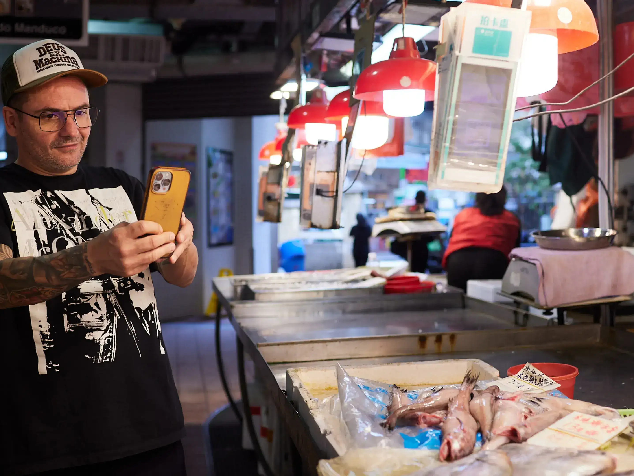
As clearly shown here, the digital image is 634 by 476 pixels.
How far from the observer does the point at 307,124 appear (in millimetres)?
3248

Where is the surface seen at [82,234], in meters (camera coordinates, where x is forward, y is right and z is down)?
(1.64, -0.64, -0.01)

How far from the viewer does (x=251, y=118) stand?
9731 millimetres

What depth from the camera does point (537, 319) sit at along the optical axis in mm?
2806

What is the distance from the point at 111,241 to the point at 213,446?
3175 millimetres

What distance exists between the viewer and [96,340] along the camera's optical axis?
159 cm

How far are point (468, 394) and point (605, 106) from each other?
7.21 ft

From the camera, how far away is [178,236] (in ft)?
4.82

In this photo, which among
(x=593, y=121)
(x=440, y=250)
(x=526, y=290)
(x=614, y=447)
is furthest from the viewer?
(x=440, y=250)

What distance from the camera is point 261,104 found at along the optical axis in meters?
7.85

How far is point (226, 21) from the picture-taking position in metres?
7.94

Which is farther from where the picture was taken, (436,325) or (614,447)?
(436,325)

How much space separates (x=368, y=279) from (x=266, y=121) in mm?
6680

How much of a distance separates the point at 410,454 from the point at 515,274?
1.93m

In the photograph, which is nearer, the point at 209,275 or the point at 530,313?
the point at 530,313

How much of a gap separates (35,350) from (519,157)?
53.5 feet

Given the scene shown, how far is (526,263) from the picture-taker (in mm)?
2794

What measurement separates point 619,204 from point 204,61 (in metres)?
5.19

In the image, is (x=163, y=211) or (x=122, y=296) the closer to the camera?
(x=163, y=211)

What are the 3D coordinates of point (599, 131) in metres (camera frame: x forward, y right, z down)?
(3.03, 1.39, -0.53)

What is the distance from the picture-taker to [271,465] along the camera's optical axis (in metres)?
3.31

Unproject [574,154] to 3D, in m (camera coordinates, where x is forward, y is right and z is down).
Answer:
(4.68, 1.96, -0.63)

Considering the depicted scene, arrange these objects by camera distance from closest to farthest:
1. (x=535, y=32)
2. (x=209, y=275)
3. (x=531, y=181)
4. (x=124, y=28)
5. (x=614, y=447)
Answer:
(x=614, y=447) < (x=535, y=32) < (x=124, y=28) < (x=209, y=275) < (x=531, y=181)
